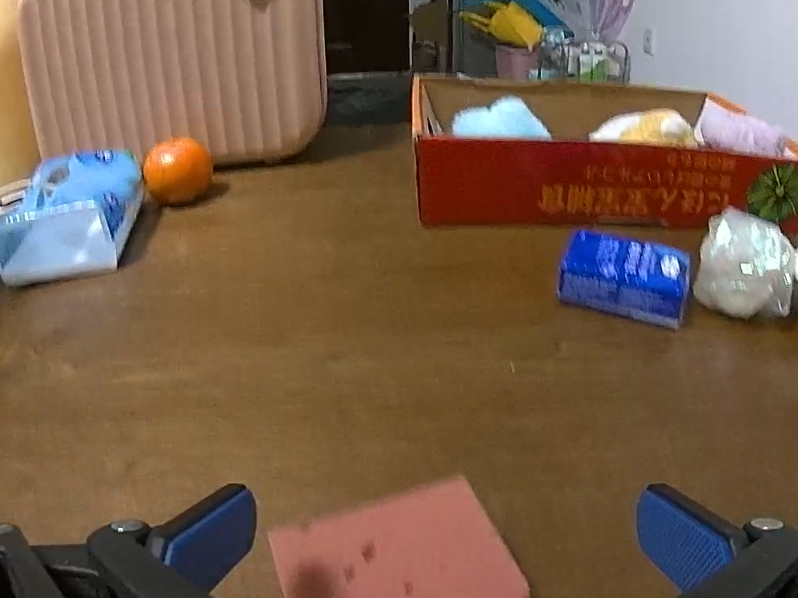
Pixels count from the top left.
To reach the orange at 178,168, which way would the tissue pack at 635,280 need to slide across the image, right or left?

Left

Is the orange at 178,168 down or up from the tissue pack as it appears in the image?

Up

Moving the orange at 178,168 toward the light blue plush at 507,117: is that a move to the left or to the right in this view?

Right

